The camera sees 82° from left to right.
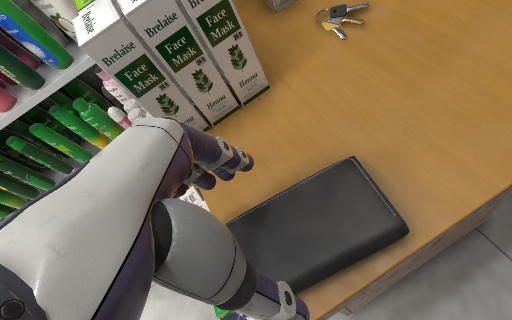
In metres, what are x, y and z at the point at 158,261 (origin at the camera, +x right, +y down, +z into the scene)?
(-0.031, 0.032, 0.093)

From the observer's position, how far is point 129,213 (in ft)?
0.274

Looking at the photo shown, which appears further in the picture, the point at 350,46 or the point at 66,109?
the point at 66,109

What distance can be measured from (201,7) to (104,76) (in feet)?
2.258

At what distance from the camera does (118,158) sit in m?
0.101

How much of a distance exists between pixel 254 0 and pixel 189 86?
254 millimetres

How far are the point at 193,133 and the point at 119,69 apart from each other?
0.556 feet

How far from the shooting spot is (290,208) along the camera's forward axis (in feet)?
0.867

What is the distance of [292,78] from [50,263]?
0.344 meters

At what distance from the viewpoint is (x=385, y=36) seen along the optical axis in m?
0.353

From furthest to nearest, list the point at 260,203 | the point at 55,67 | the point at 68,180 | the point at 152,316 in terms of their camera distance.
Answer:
the point at 152,316, the point at 55,67, the point at 260,203, the point at 68,180

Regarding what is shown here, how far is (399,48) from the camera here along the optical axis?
1.109 ft

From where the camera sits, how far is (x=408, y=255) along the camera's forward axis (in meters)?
0.238

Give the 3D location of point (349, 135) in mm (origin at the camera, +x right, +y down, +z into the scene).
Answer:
(97, -25, 307)

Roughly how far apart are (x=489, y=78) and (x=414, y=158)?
0.365ft

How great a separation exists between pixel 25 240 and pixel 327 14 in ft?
1.415

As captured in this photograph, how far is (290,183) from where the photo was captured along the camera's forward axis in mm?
303

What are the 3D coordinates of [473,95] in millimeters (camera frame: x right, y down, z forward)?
(208, -62, 282)

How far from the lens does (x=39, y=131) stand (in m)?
0.848

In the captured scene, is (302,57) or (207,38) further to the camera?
(302,57)

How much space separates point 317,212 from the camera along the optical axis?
254mm

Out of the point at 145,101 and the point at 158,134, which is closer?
the point at 158,134

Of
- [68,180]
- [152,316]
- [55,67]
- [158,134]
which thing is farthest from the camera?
[152,316]
